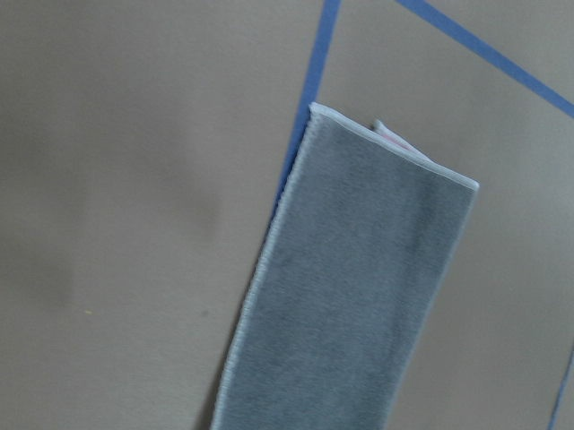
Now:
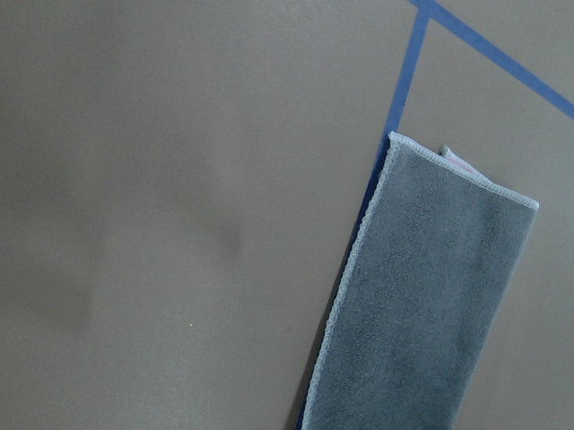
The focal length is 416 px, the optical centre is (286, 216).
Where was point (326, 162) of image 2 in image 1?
[239, 134]
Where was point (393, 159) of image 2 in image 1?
[314, 132]
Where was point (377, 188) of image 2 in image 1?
[296, 162]
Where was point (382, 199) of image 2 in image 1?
[305, 175]
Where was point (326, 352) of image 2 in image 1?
[244, 334]
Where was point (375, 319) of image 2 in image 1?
[299, 301]
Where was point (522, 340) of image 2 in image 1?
[466, 325]
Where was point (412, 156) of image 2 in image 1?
[337, 129]
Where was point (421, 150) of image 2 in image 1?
[347, 124]
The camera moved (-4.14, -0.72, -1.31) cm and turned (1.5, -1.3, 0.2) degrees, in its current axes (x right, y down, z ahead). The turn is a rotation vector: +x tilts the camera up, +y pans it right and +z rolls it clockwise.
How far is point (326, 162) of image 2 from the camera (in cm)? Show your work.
In image 1: (239, 134)
Lens distortion: small
Without the rotation = (239, 134) rotated by (-1.5, 1.3, -0.2) degrees = (248, 146)
Shift in x = 248 - 326 = -78 px
Pixels from centre = 248 - 286 = -38 px
Depth = (focal length * move right - pixels from centre * move ahead) / shift = (416 * (-4.14) - (-38) * (-1.31)) / (-78) = (-1722.24 - 49.78) / (-78) = -1772.02 / (-78) = 22.7 cm
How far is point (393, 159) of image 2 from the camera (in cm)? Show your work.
In image 1: (314, 132)
Lens distortion: small
Without the rotation = (314, 132) rotated by (-1.5, 1.3, -0.2) degrees = (323, 143)
Shift in x = 323 - 393 = -70 px
Pixels from centre = 323 - 286 = 37 px
Depth = (focal length * move right - pixels from centre * move ahead) / shift = (416 * (-4.14) - 37 * (-1.31)) / (-70) = (-1722.24 - (-48.47)) / (-70) = -1673.77 / (-70) = 23.9 cm
